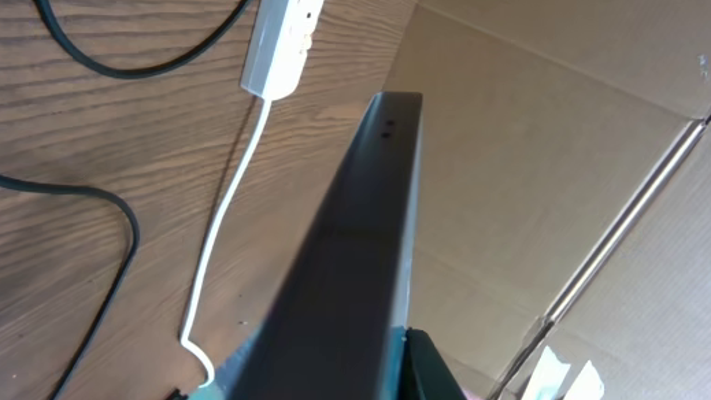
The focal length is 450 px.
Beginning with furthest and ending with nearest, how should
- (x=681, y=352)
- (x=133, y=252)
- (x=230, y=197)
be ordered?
(x=681, y=352)
(x=230, y=197)
(x=133, y=252)

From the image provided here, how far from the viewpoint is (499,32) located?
2.227ft

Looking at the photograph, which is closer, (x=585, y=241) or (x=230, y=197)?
(x=230, y=197)

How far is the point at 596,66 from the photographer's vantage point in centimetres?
64.7

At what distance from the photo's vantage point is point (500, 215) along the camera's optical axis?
757 mm

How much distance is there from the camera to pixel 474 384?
874 mm

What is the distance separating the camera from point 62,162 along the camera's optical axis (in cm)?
23.6

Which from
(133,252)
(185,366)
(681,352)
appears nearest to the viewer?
(133,252)

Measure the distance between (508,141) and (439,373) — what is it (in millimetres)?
692

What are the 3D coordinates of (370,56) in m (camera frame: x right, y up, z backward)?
(0.021, 0.203, -0.633)

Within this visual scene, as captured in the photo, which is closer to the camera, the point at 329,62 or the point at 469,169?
the point at 329,62

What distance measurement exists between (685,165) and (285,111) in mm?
574

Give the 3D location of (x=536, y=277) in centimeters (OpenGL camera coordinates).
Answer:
(30.7, -13.2, -76.8)

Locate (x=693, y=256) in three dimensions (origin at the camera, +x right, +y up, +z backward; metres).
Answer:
(0.503, -0.085, -0.678)

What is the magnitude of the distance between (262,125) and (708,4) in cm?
59.7

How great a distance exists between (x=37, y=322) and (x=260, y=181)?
10.15 inches

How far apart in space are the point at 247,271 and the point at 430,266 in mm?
371

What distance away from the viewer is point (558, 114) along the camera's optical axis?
68.3 cm

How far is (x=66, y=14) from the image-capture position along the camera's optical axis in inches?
7.83

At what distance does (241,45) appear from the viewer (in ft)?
1.104

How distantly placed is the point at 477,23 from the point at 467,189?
264 mm

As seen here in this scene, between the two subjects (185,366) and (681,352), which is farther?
(681,352)

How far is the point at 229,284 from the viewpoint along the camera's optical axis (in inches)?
21.85
